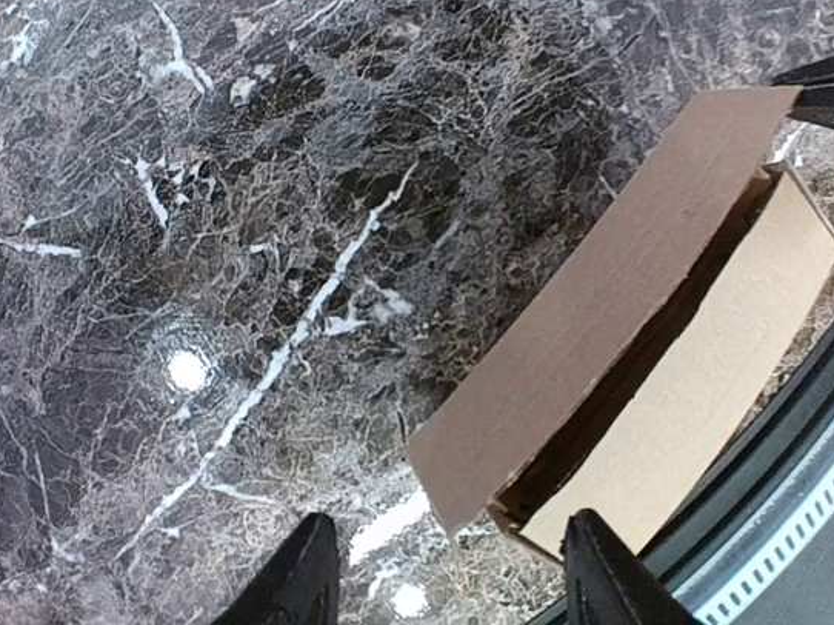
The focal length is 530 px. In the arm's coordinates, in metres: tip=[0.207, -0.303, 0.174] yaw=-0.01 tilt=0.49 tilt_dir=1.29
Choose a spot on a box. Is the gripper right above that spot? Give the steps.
Box: at (623, 377)
Spot straight below the gripper: (407, 386)
Gap right in the image ≈ 0.072 m
Gap up in the image ≈ 0.015 m
Image right, in the arm's axes = (cos(yaw), sin(yaw)) = (cos(-0.01), sin(-0.01)) = (1.000, -0.010)
Image up, in the arm's axes = (-sin(yaw), cos(yaw)) = (0.010, 1.000)
Move = gap right × image right + gap up × image up = 0.072 × (1.000, -0.010) + 0.015 × (0.010, 1.000) = (0.072, 0.014) m
Target = tip + move = (0.207, -0.303) + (0.072, 0.014) = (0.279, -0.289) m
Distance to move = √(0.072² + 0.014²) = 0.073 m
Lined up (within 0.02 m)? 0.073 ≥ 0.02, so no
